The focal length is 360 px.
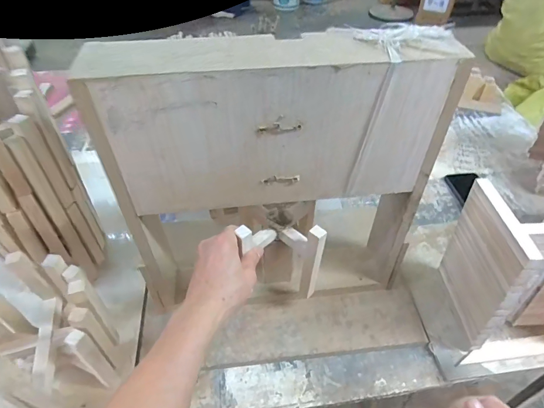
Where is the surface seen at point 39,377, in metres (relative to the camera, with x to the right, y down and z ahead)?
(-0.288, 0.215, 0.458)

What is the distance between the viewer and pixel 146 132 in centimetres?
36.4

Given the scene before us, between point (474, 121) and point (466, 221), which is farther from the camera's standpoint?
point (474, 121)

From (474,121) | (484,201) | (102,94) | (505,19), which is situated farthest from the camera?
(505,19)

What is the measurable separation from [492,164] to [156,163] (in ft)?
2.76

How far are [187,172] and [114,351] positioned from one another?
0.32m

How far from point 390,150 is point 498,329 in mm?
396

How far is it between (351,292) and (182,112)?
0.45 meters

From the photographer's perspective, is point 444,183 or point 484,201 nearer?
point 484,201

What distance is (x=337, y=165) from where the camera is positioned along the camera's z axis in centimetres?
43.0

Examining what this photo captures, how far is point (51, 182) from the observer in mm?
522

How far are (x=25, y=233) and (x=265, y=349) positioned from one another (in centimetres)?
39.5

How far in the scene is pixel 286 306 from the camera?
0.63 metres

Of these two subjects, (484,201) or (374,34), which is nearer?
(374,34)

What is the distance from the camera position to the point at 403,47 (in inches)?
14.23

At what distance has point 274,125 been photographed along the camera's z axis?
0.38 meters

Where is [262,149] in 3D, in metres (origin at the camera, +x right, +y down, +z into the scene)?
(-0.010, -0.060, 0.398)

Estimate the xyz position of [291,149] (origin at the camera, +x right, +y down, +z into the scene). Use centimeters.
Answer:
(2.2, -6.1, 40.3)

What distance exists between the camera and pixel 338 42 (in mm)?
375

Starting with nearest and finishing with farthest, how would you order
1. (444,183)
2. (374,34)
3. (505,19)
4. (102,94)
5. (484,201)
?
1. (102,94)
2. (374,34)
3. (484,201)
4. (444,183)
5. (505,19)

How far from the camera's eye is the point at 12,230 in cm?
51.4

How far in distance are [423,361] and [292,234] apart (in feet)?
0.98

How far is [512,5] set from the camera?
2.05m
